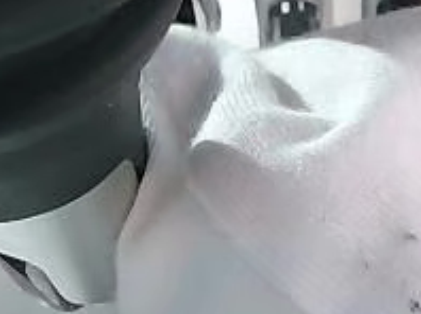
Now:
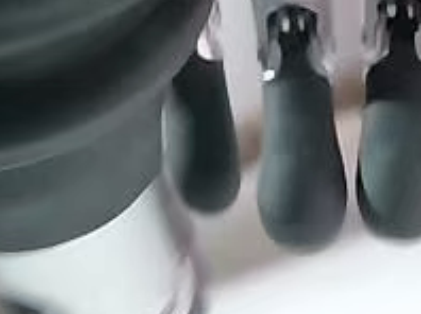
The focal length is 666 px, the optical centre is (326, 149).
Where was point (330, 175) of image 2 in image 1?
moved
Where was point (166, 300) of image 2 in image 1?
moved
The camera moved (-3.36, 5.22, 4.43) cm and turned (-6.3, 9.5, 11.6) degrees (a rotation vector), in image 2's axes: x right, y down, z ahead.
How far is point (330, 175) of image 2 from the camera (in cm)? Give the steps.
Match in image 1: it moved, so can't triangulate
Depth by eye ≈ 12.7 cm
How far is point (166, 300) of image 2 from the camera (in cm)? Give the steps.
Match in image 1: it moved, so can't triangulate
Depth by eye ≈ 12.9 cm
